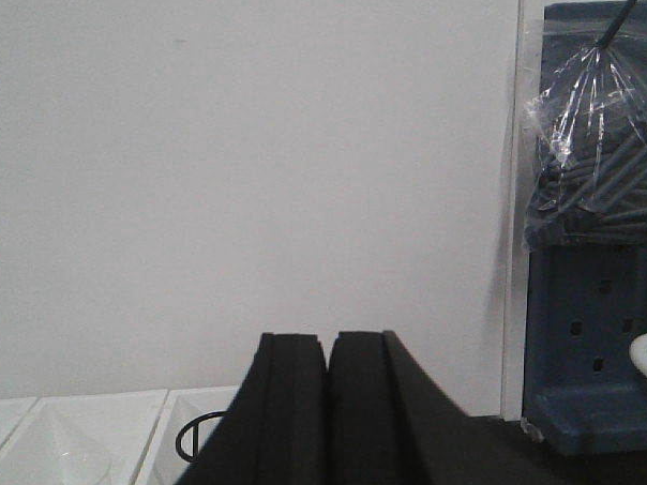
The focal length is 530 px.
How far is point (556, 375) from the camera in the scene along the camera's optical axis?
0.728m

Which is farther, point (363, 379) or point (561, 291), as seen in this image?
point (561, 291)

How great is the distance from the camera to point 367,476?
74mm

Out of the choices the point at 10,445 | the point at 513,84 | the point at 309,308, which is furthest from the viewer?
the point at 309,308

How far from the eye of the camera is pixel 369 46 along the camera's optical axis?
633mm

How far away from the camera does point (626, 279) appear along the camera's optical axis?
0.695 m

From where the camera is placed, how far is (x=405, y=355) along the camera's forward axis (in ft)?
0.345

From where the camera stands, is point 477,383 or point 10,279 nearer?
point 10,279

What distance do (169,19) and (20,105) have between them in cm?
20.7

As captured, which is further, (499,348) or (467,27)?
(499,348)

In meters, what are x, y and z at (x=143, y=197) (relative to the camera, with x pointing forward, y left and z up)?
(0.668, 0.229, 0.057)

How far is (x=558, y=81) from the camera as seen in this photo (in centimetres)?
61.4

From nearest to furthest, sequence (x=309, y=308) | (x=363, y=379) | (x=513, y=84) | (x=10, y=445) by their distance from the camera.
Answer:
(x=363, y=379), (x=10, y=445), (x=513, y=84), (x=309, y=308)

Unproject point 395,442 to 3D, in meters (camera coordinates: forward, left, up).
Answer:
(0.082, -0.011, -0.031)

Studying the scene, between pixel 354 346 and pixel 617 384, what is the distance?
76.0cm

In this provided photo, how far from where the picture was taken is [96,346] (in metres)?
0.718

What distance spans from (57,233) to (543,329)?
646 millimetres

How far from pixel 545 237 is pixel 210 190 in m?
0.408

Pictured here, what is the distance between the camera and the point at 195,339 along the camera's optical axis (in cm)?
72.3

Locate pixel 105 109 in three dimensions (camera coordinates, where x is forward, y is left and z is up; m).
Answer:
(0.638, 0.264, 0.161)

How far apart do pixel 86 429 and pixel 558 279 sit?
63.0 cm

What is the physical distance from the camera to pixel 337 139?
2.167ft

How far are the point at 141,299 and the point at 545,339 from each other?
541 mm
